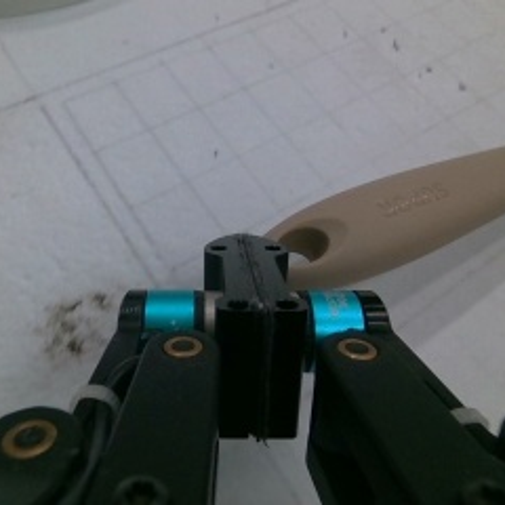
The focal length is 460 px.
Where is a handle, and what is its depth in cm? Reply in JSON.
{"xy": [426, 207], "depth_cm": 12.4}
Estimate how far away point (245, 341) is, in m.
0.077
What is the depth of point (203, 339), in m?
0.072
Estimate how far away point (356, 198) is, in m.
0.115
